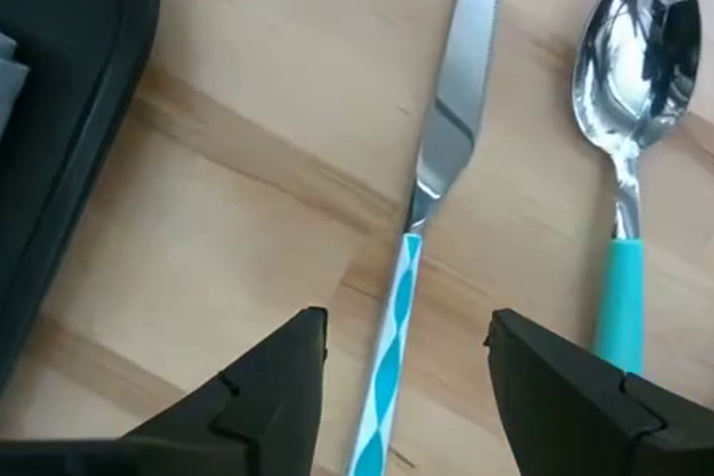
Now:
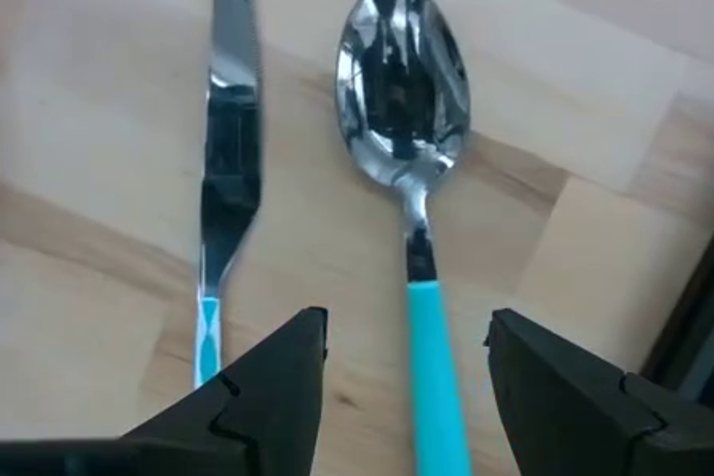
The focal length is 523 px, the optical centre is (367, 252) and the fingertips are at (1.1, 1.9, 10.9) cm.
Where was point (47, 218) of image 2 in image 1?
[253, 140]
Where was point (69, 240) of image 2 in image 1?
[273, 165]
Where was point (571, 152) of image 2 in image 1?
out of view
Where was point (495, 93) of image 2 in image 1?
[710, 74]
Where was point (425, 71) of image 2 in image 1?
[663, 43]
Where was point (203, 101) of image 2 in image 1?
[432, 49]
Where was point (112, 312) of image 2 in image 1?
[304, 240]
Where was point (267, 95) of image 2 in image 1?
[496, 51]
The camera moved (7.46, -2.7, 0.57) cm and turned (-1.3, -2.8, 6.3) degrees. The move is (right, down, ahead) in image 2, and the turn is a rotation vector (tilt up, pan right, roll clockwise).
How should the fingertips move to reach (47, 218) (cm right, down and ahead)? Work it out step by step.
In image 1: (253, 140)
Lens distortion: small
With the camera's turn undone = (253, 140) rotated by (1.3, 2.8, -6.3) degrees = (267, 140)
Shift in x = 267 - 47 = 220 px
Pixels from centre = 267 - 367 = -100 px
Depth = (focal length * move right - pixels from centre * move ahead) / shift = (523 * 7.46 - (-100) * 0.57) / 220 = (3901.58 - (-57)) / 220 = 3958.58 / 220 = 18.0 cm
Right of the camera = (x - centre x) * depth / focal length = (47 - 367) * 18.0 / 523 = -11.0 cm
Down from the camera = (y - centre y) * depth / focal length = (218 - 252) * 18.0 / 523 = -1.2 cm
From the fingertips = (right, down, depth) - fingertips = (-11.0, -1.2, 18.0) - (1.1, 1.9, 10.9) = (-12.1, -3.1, 7.1) cm
Between the fingers? no
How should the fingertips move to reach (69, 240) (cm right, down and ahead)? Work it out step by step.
In image 1: (273, 165)
Lens distortion: small
With the camera's turn undone = (273, 165) rotated by (1.3, 2.8, -6.3) degrees = (289, 163)
Shift in x = 289 - 69 = 220 px
Pixels from centre = 289 - 367 = -78 px
Depth = (focal length * move right - pixels from centre * move ahead) / shift = (523 * 7.46 - (-78) * 0.57) / 220 = (3901.58 - (-44.46)) / 220 = 3946.04 / 220 = 17.9 cm
Right of the camera = (x - centre x) * depth / focal length = (69 - 367) * 17.9 / 523 = -10.2 cm
Down from the camera = (y - centre y) * depth / focal length = (240 - 252) * 17.9 / 523 = -0.4 cm
From the fingertips = (right, down, depth) - fingertips = (-10.2, -0.4, 17.9) - (1.1, 1.9, 10.9) = (-11.3, -2.3, 7.0) cm
Between the fingers? no
